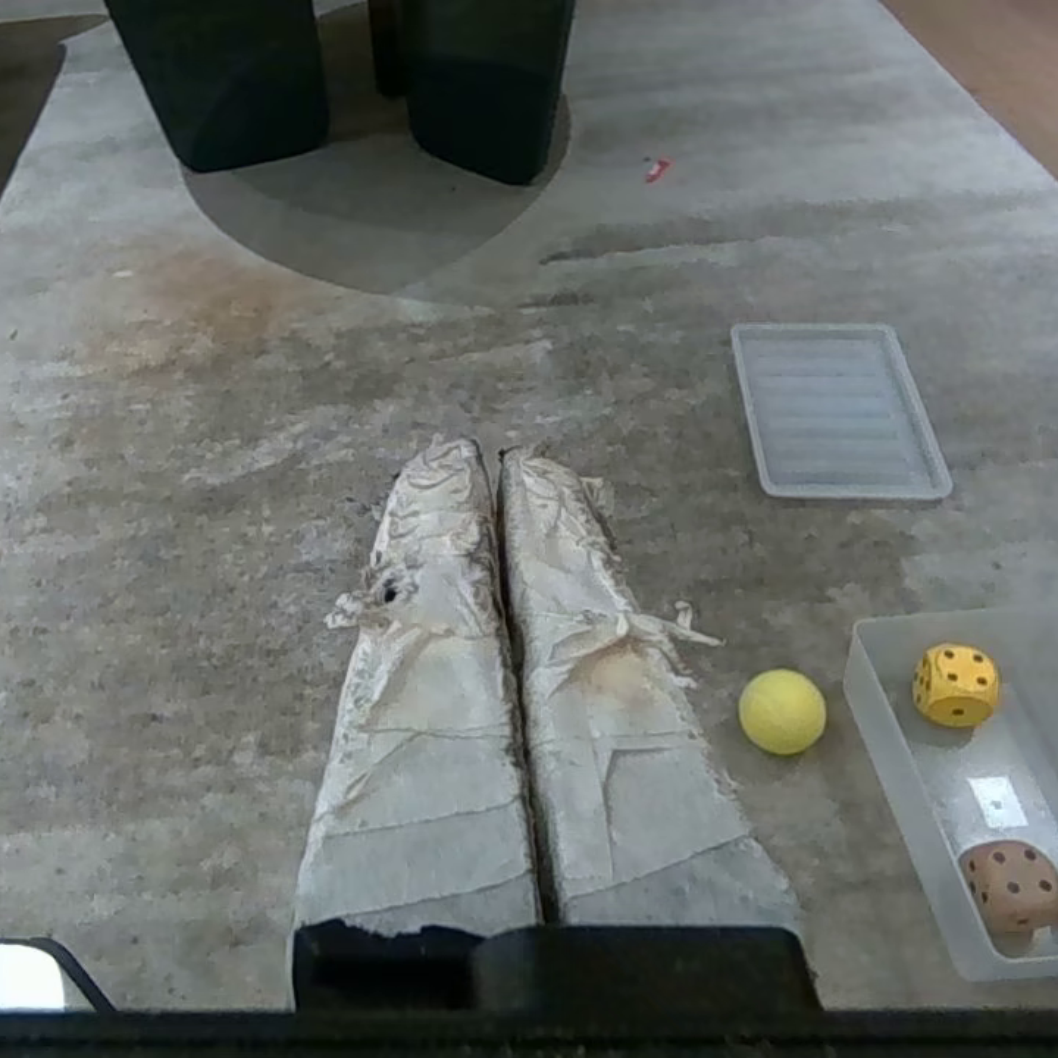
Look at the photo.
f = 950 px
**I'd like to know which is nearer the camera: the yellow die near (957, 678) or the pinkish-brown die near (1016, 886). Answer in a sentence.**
Between the pinkish-brown die near (1016, 886) and the yellow die near (957, 678), the nearer to the camera turns out to be the pinkish-brown die.

